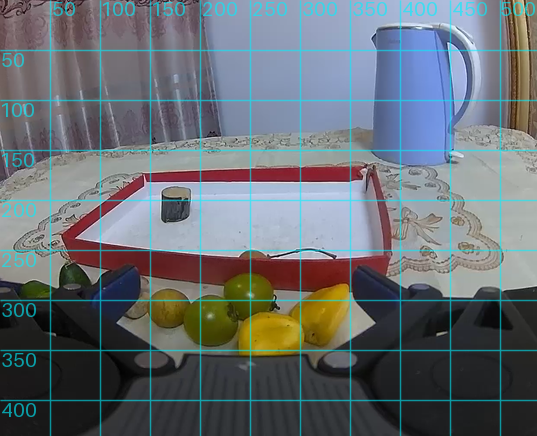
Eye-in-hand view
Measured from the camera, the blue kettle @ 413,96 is 445 mm away.
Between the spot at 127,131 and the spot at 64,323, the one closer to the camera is the spot at 64,323.
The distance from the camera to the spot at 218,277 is 259 mm.
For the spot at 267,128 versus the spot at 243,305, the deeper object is the spot at 267,128.
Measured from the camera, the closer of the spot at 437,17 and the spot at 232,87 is the spot at 437,17.
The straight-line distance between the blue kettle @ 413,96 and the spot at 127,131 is 1019 mm.
